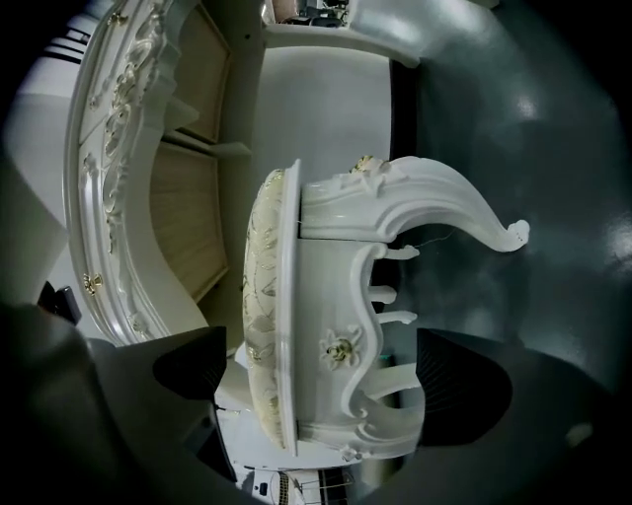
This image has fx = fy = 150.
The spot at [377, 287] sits 55.1 centimetres from the camera.
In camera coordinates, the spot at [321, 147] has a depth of 36.8 centimetres.
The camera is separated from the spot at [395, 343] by 45.5 centimetres.
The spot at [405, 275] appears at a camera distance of 44.0 centimetres.
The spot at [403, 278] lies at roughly 45.0 centimetres from the camera.
